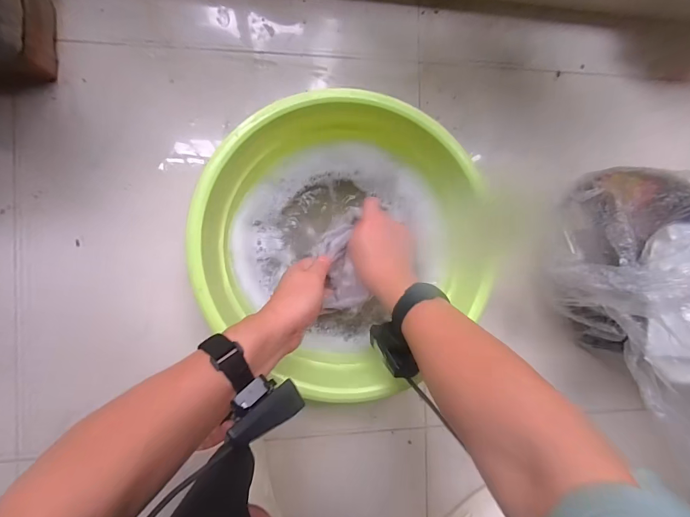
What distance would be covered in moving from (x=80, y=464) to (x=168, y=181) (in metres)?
0.41

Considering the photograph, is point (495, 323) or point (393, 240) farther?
point (495, 323)

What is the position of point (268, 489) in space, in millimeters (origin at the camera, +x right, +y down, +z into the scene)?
(-108, 327, 503)

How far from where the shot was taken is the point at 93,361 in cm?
51.9

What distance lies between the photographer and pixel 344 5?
548 millimetres

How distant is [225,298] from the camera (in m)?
0.44

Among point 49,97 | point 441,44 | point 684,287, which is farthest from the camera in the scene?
point 441,44

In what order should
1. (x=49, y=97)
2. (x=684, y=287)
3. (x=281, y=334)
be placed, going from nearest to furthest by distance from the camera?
(x=281, y=334) → (x=684, y=287) → (x=49, y=97)

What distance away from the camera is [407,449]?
57.8 cm

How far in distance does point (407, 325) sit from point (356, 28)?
0.47m

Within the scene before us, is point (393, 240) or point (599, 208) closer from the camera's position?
point (393, 240)

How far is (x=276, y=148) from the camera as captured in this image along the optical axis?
19.08 inches

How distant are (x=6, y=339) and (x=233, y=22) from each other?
0.56m

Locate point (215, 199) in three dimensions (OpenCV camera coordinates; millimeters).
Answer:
(-156, -71, 427)

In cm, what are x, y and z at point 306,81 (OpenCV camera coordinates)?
(-6.2, -28.3, 56.9)

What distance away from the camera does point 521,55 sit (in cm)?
60.0

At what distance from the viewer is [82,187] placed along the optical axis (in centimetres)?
51.2

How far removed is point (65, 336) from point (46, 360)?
4.0 cm

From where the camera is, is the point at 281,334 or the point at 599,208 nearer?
the point at 281,334

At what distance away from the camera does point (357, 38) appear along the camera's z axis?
1.840ft

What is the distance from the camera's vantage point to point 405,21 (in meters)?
0.56

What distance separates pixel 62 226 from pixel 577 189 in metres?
0.76

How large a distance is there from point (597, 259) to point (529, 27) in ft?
1.31
